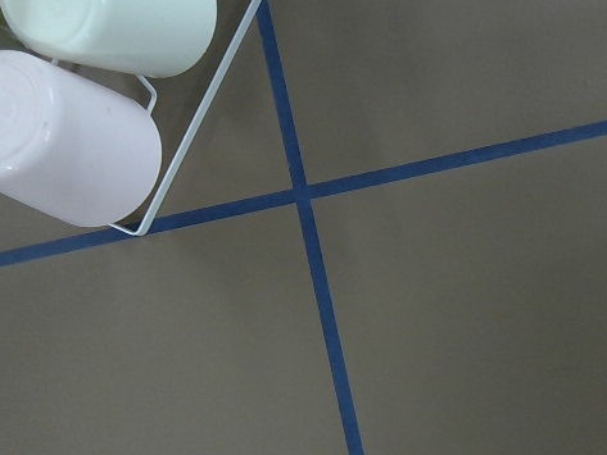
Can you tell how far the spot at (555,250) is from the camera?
About 394 mm
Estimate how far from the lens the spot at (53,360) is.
About 411 mm
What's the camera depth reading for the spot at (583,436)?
About 386 mm
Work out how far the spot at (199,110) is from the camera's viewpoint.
About 410 mm
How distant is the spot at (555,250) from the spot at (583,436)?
About 125 mm
